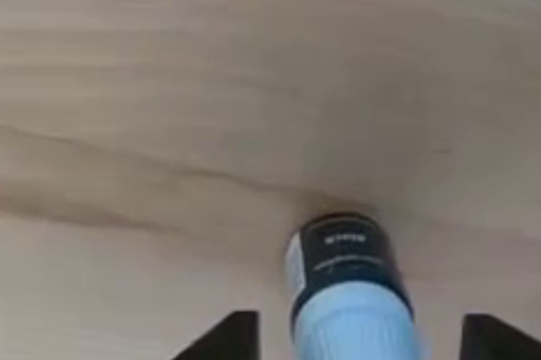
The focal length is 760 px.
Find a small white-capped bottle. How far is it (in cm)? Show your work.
Location: (356, 340)
Opposite edges: (298, 357), (413, 328)
Span in pixels = sqrt((413 - 298)^2 + (357 - 328)^2) = 119 px
Physical span ≈ 1.6 cm
Depth = focal length * physical span / span in pixels = 760 * 1.6 / 119 = 10.2 cm
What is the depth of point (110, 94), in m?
0.118
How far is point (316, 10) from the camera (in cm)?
11.4
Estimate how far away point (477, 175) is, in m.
0.127
